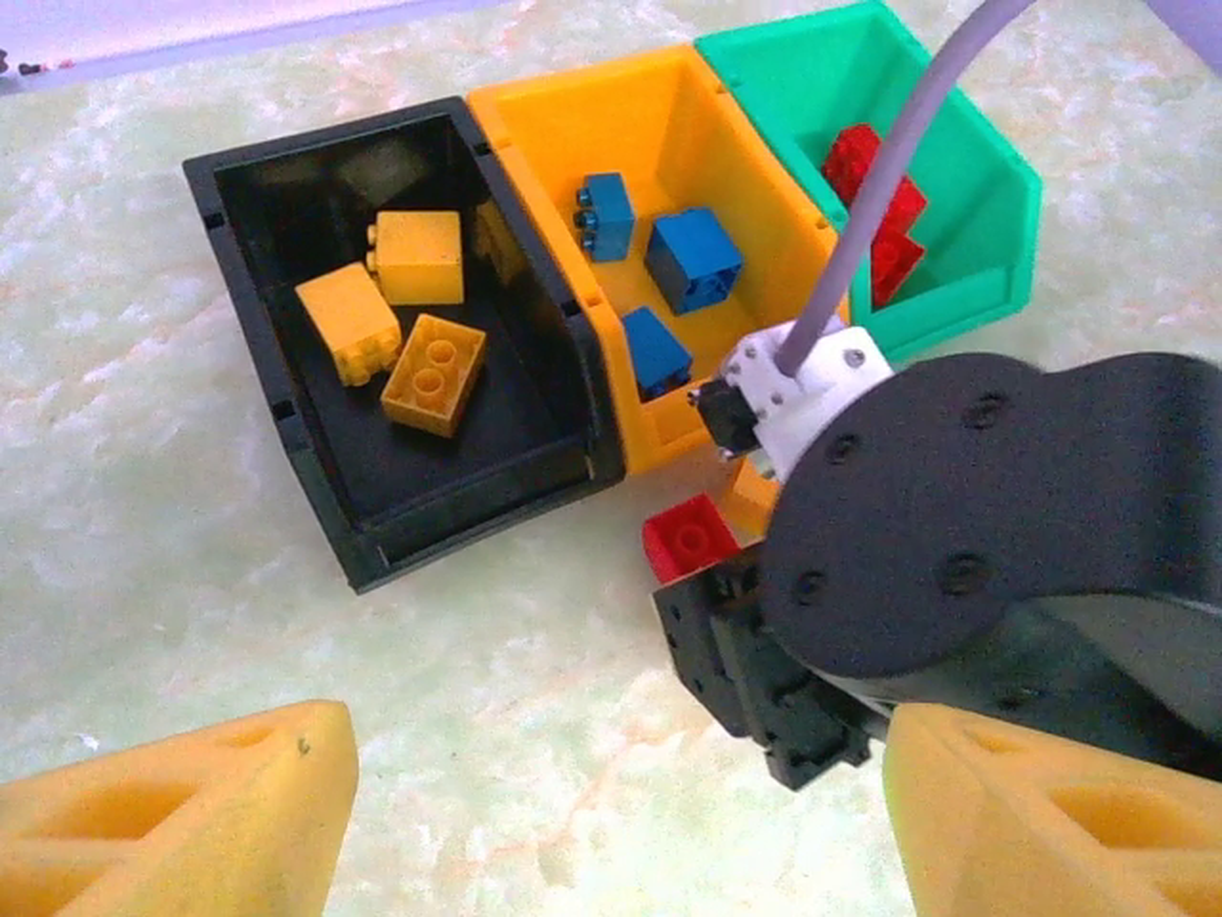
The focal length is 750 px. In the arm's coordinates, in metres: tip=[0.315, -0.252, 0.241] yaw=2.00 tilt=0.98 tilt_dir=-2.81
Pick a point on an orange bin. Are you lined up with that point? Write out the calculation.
Orange bin: pixel (573, 86)
Going straight down, the gripper lands at: (537, 787)
Offset right in the picture ≈ -0.005 m (as if seen from straight overhead; perspective puts the point's pixel right of the landing spot)
Offset up in the picture ≈ 0.294 m
Picture right, in the arm's axes = (cos(yaw), sin(yaw)) = (cos(2.00), sin(2.00)) = (-0.416, 0.909)
Picture up, in the arm's axes = (-sin(yaw), cos(yaw)) = (-0.909, -0.416)
Move = offset right × picture right + offset up × picture up = -0.005 × (-0.416, 0.909) + 0.294 × (-0.909, -0.416) = (-0.265, -0.127) m
New position = tip + move = (0.315, -0.252) + (-0.265, -0.127) = (0.050, -0.379) m
Length of the move = √((-0.265)² + (-0.127)²) = 0.294 m
Lined up (within 0.02 m)? 0.294 ≥ 0.02, so no
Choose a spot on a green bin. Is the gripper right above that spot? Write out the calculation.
Green bin: pixel (974, 268)
Going straight down, the gripper lands at: (537, 787)
Offset right in the picture ≈ 0.220 m
Offset up in the picture ≈ 0.261 m
Picture right, in the arm's axes = (cos(yaw), sin(yaw)) = (cos(2.00), sin(2.00)) = (-0.416, 0.909)
Picture up, in the arm's axes = (-sin(yaw), cos(yaw)) = (-0.909, -0.416)
Move = offset right × picture right + offset up × picture up = 0.220 × (-0.416, 0.909) + 0.261 × (-0.909, -0.416) = (-0.329, 0.091) m
New position = tip + move = (0.315, -0.252) + (-0.329, 0.091) = (-0.014, -0.161) m
Length of the move = √((-0.329)² + 0.091²) = 0.341 m
Lined up (within 0.02 m)? 0.341 ≥ 0.02, so no
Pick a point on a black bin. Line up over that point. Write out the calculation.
Black bin: pixel (325, 142)
Going straight down, the gripper lands at: (537, 787)
Offset right in the picture ≈ -0.107 m
Offset up in the picture ≈ 0.242 m
Picture right, in the arm's axes = (cos(yaw), sin(yaw)) = (cos(2.00), sin(2.00)) = (-0.416, 0.909)
Picture up, in the arm's axes = (-sin(yaw), cos(yaw)) = (-0.909, -0.416)
Move = offset right × picture right + offset up × picture up = -0.107 × (-0.416, 0.909) + 0.242 × (-0.909, -0.416) = (-0.175, -0.198) m
New position = tip + move = (0.315, -0.252) + (-0.175, -0.198) = (0.140, -0.450) m
Length of the move = √((-0.175)² + (-0.198)²) = 0.264 m
Lined up to begin with (within 0.02 m)? 0.264 ≥ 0.02, so no
